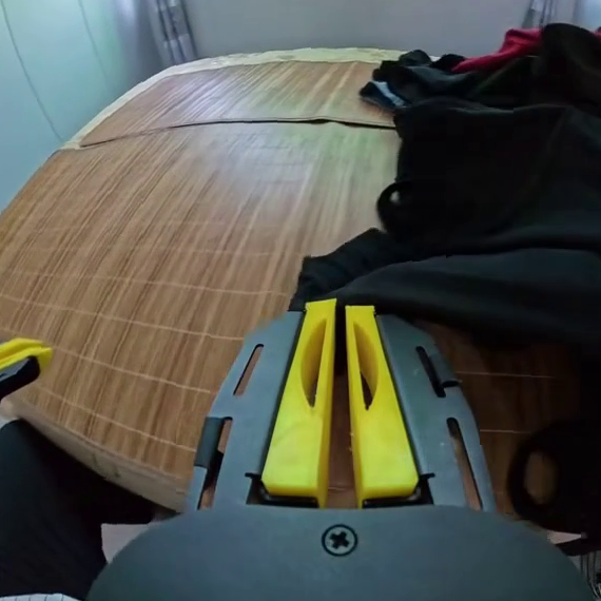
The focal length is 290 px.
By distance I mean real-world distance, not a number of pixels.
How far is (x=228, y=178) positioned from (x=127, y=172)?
1.017 ft

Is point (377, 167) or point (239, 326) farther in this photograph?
point (377, 167)

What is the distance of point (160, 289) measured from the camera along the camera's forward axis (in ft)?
1.346

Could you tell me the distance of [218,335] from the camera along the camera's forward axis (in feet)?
1.173

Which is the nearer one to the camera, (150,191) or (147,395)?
(147,395)

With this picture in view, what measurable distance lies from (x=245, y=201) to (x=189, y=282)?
174 millimetres

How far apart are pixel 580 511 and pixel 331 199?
21.40 inches

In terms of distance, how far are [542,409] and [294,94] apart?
928 mm

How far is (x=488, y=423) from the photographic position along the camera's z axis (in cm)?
25.4

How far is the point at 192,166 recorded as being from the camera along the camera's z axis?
1.908 ft

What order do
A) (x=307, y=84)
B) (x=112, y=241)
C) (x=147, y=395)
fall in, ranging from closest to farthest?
(x=147, y=395) → (x=112, y=241) → (x=307, y=84)

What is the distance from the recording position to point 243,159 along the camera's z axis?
22.34 inches

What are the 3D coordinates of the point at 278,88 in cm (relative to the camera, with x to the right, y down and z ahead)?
(-8.9, -65.9, 79.3)

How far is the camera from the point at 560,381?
0.256m

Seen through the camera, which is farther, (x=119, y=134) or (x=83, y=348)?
(x=119, y=134)

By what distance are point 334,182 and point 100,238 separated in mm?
454

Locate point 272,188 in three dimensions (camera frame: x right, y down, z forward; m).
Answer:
(-0.053, -0.197, 0.502)

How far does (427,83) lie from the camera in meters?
0.511

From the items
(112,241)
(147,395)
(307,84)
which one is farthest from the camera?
(307,84)

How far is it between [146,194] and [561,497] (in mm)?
812

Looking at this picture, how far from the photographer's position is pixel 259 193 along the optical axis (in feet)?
1.634

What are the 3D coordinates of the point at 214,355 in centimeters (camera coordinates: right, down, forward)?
(-10.4, 6.4, 34.3)

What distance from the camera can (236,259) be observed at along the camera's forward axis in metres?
0.421
